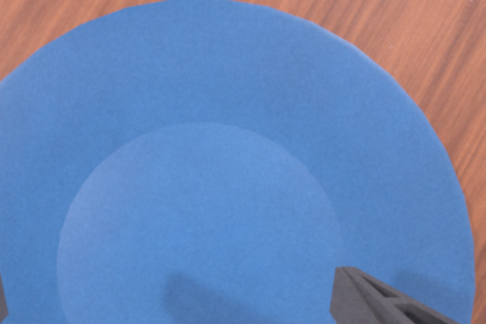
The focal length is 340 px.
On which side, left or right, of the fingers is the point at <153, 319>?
left
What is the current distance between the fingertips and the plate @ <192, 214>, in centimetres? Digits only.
6
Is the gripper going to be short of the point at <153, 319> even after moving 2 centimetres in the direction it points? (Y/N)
Y.
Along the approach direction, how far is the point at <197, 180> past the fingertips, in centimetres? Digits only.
7
